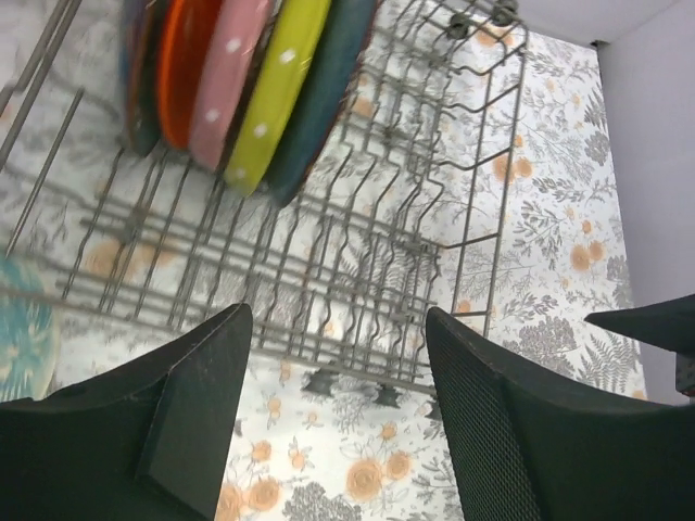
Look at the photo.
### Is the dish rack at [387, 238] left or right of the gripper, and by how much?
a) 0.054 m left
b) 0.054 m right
b

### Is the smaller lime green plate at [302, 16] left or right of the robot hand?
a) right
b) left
b

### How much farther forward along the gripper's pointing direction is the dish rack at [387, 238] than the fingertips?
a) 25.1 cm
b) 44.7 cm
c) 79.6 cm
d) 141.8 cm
a

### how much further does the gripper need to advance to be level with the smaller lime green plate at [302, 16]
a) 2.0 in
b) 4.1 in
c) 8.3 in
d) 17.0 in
c

